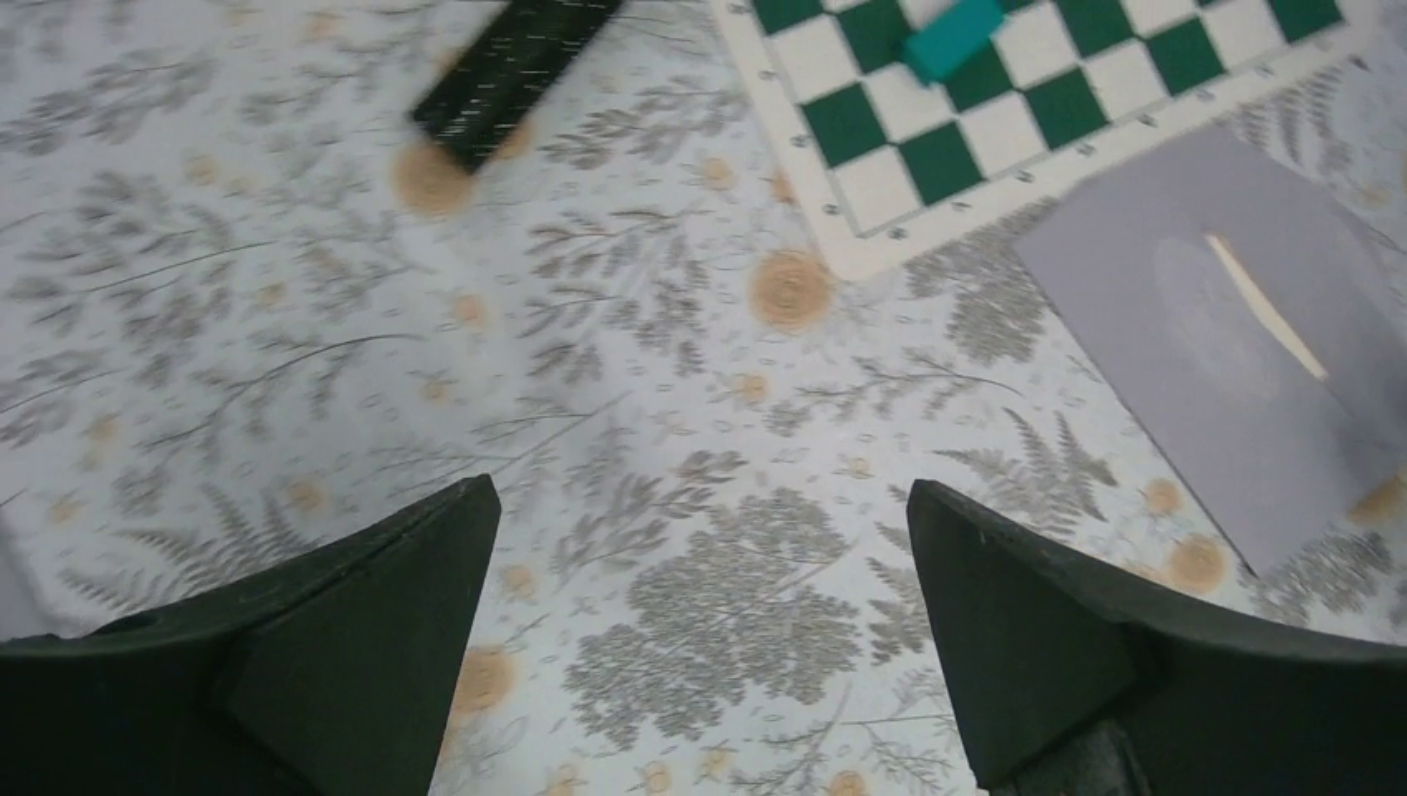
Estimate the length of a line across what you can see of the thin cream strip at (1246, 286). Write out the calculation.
Real span ≈ 9.7 cm
Edges: (1207, 235), (1318, 378)
Span in the image = √((1318 − 1207)² + (378 − 235)²) = 181 px
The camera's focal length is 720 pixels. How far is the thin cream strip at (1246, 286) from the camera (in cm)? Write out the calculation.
Depth = focal length × real span ÷ span in the image = 720 × 9.7 ÷ 181 = 38.6 cm
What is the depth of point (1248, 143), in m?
0.376
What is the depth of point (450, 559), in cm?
12.5
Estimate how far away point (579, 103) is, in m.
0.350
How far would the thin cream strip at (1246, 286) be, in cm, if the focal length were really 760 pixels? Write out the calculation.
Depth = focal length × real span ÷ span in the image = 760 × 9.7 ÷ 181 = 40.7 cm
